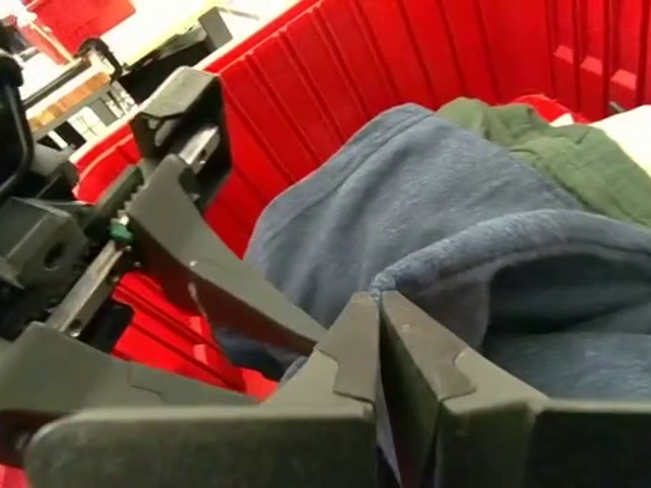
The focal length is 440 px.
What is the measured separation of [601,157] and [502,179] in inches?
2.33

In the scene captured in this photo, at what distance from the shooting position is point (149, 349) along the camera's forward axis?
0.294m

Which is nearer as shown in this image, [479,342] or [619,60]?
[479,342]

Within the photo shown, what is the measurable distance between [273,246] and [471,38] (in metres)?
0.281

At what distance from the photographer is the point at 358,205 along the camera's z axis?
0.255m

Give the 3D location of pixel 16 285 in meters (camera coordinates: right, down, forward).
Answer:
(-0.086, 0.012, 0.122)

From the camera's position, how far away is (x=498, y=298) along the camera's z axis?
190 mm

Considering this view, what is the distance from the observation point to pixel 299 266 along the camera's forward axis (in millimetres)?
258

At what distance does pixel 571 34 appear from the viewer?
1.166 ft

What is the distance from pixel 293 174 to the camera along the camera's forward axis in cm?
40.2

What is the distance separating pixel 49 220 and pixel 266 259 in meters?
0.143

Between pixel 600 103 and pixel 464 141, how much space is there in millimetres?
193

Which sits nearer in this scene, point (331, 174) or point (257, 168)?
point (331, 174)

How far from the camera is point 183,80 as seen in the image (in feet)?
0.551

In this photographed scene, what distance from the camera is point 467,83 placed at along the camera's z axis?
42.0cm

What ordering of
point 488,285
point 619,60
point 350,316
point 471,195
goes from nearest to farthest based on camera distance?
point 350,316
point 488,285
point 471,195
point 619,60

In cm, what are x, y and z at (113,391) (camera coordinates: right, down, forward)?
(-5.6, 3.9, 11.6)

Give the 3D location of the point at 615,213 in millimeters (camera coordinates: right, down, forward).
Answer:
(153, -16, 229)

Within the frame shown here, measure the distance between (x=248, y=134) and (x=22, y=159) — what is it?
10.00 inches

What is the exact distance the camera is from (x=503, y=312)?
0.194 meters

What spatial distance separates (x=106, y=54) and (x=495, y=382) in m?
1.765

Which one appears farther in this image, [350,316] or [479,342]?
[479,342]

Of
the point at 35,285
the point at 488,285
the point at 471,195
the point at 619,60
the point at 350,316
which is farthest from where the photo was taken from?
the point at 619,60
